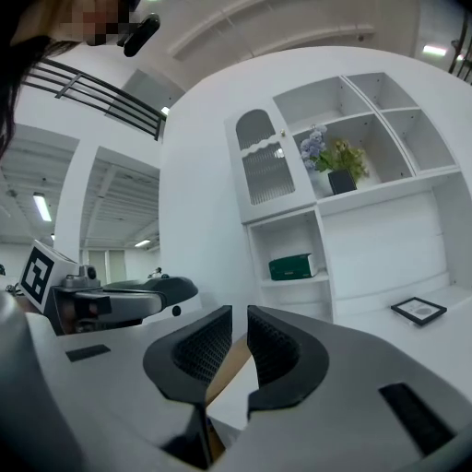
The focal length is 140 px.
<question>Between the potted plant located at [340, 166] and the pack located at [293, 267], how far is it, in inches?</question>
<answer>Around 17.5 inches.</answer>
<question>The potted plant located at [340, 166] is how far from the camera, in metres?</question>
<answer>About 0.455 metres from the camera.</answer>
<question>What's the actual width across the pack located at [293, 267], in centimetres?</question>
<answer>8.4 centimetres wide.</answer>
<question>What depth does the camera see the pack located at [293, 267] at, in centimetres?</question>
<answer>Approximately 46.8 centimetres.</answer>
